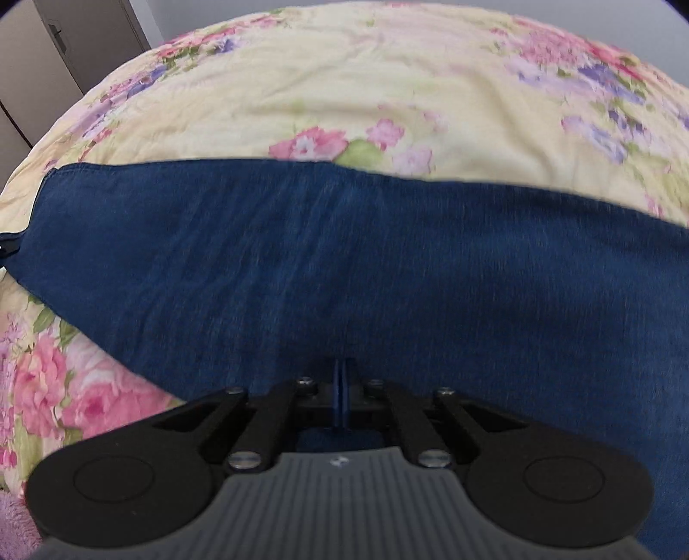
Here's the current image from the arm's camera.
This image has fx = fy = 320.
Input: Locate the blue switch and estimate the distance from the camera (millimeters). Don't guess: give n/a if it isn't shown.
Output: n/a
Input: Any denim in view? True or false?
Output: True.
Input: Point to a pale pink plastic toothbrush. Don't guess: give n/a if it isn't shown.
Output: n/a
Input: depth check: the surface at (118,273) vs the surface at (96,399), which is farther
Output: Measured from the camera, the farther of the surface at (118,273) and the surface at (96,399) is the surface at (118,273).
